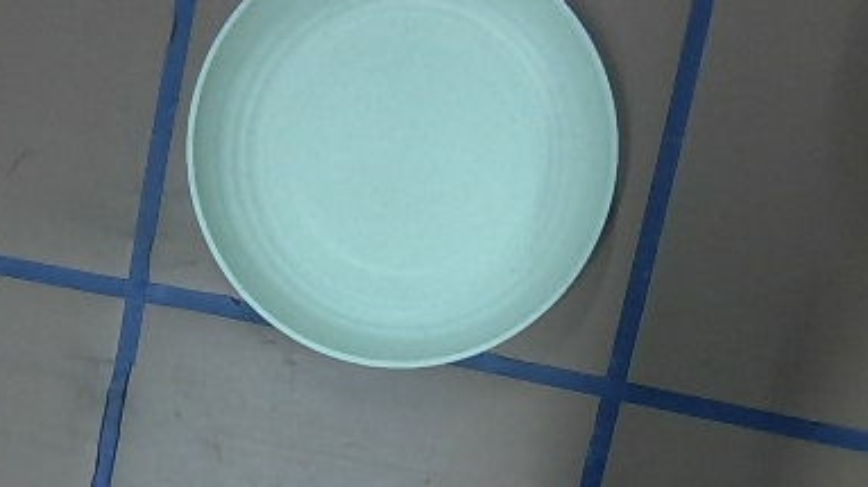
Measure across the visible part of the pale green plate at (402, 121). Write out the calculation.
Actual span ≈ 19.9 cm
Opposite edges: (189, 148), (617, 148)
Apparent span = 617 - 189 = 428 px
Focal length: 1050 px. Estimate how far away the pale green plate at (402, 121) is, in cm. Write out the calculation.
Depth = focal length × actual span / apparent span = 1050 × 19.9 / 428 = 48.8 cm
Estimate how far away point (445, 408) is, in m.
0.521
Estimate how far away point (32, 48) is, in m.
0.518
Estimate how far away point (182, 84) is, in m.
0.514
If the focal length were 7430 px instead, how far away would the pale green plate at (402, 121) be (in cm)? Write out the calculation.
Depth = focal length × actual span / apparent span = 7430 × 19.9 / 428 = 345.5 cm
